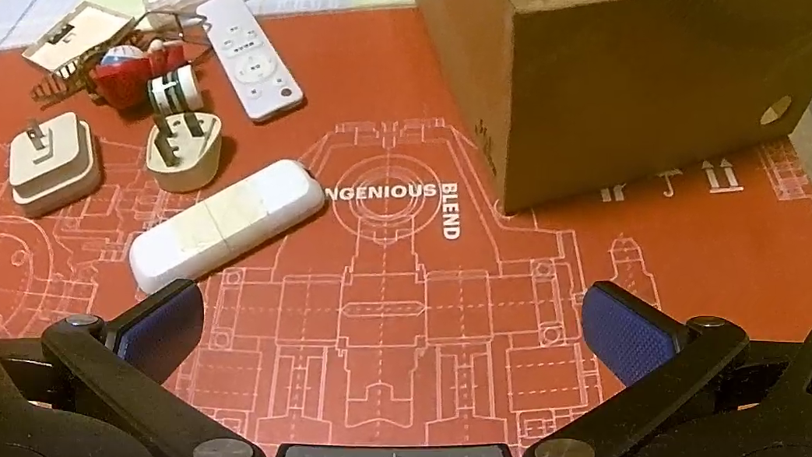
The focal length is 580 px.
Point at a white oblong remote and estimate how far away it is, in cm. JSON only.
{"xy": [267, 90], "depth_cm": 38.6}
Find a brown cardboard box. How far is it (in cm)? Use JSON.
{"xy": [648, 20], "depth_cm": 22.9}
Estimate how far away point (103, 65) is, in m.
0.373
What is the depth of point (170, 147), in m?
0.330
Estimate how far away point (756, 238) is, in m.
0.278
